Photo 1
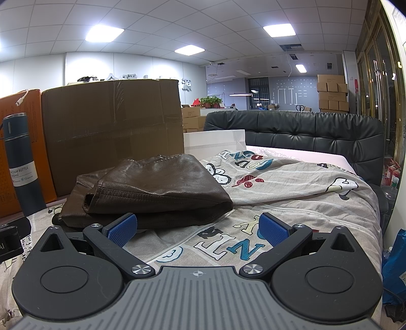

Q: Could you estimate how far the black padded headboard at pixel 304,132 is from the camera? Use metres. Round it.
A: About 1.3 metres from the camera.
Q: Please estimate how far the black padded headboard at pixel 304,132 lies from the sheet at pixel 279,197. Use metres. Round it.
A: ~1.3 metres
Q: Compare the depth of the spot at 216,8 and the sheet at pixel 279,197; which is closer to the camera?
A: That's the sheet at pixel 279,197.
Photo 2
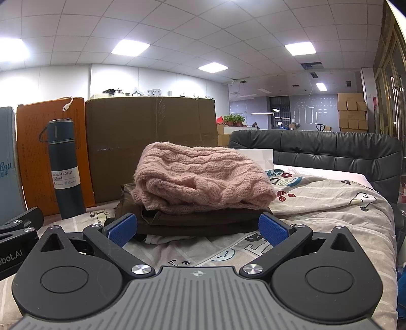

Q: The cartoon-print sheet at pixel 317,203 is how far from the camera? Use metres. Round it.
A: 0.3 metres.
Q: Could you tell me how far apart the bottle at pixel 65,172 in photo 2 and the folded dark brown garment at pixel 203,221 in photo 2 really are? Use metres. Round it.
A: ~0.3 metres
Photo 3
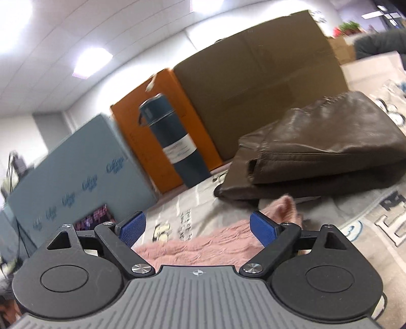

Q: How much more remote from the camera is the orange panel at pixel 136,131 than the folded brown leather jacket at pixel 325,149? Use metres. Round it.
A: It's 0.3 metres farther away.
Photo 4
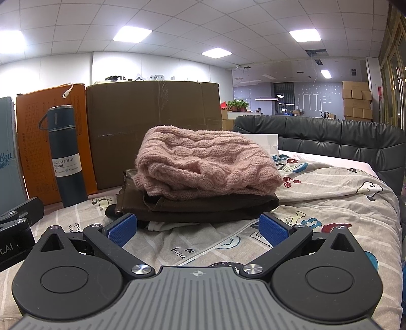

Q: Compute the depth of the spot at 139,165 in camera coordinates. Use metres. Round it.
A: It's about 0.2 metres away.
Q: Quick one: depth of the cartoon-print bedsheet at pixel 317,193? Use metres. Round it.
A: The cartoon-print bedsheet at pixel 317,193 sits about 0.3 metres away.
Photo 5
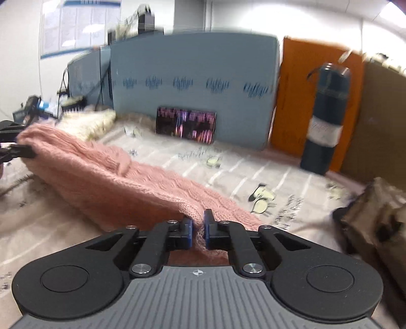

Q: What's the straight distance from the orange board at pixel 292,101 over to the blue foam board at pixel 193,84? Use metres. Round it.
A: Just about 0.2 metres.
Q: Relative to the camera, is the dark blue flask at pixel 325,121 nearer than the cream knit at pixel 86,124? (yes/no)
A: Yes
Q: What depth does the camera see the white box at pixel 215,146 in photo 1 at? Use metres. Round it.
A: 0.6 metres, roughly.
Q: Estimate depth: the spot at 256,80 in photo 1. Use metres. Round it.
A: 5.6 metres from the camera.
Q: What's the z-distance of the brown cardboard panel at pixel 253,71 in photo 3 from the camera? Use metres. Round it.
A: Close to 0.4 metres.
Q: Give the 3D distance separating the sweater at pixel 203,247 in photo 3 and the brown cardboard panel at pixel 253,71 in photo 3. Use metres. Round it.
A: About 0.4 metres apart.
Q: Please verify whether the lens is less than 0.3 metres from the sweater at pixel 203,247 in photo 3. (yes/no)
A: Yes
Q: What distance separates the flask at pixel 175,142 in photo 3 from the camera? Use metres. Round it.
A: About 0.4 metres from the camera.
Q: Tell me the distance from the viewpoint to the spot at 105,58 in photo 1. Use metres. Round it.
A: The depth is 3.1 metres.
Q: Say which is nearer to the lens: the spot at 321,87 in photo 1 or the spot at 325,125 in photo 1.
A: The spot at 325,125 in photo 1 is the nearer one.
